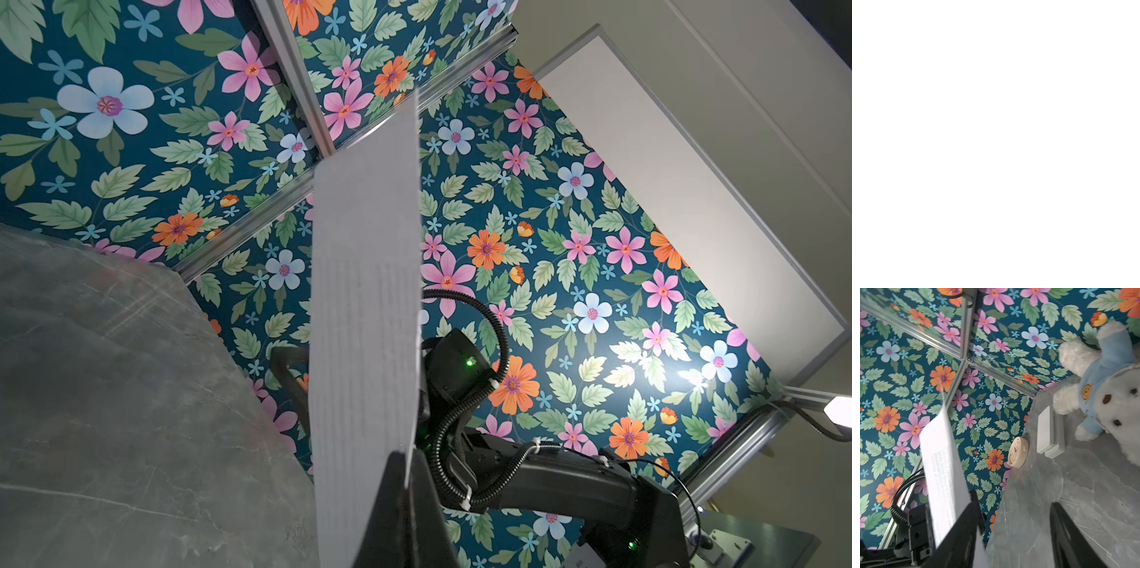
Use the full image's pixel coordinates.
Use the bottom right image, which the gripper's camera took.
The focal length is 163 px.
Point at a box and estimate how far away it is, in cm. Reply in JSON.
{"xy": [1045, 429], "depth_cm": 49.9}
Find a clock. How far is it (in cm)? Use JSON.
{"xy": [1017, 452], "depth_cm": 68.7}
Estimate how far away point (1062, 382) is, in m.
0.631
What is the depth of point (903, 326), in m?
0.703
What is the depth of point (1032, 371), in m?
0.701
